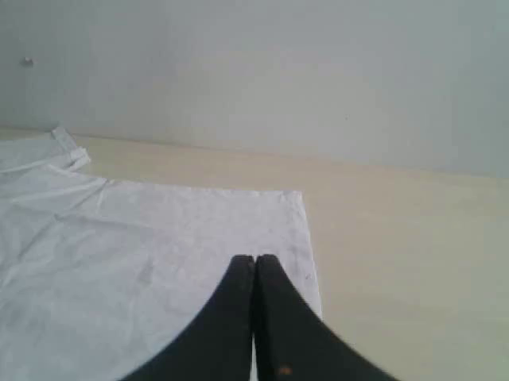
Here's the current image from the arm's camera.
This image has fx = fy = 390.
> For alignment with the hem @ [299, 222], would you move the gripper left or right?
right
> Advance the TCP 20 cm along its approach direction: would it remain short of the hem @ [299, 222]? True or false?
true
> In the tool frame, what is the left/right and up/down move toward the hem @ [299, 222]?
6.0 cm to the right and 15.0 cm down
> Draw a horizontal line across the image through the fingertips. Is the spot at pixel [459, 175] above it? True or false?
true
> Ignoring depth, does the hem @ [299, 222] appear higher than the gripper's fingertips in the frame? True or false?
true
